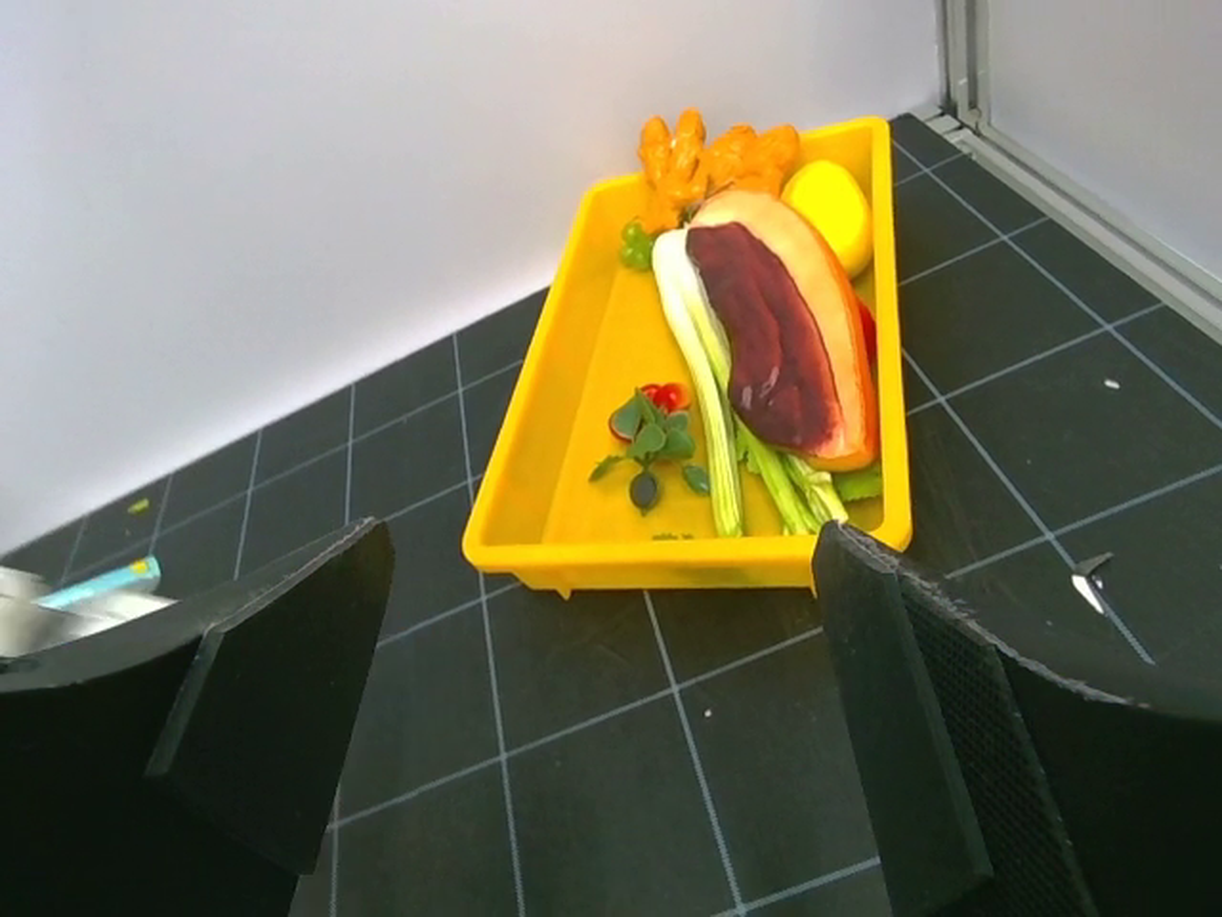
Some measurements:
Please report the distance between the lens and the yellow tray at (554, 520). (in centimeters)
49.9 cm
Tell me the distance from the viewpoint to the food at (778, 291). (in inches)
17.7 in
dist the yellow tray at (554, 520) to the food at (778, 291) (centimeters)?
20.4 cm
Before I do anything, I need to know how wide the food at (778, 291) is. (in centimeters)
7.6 cm
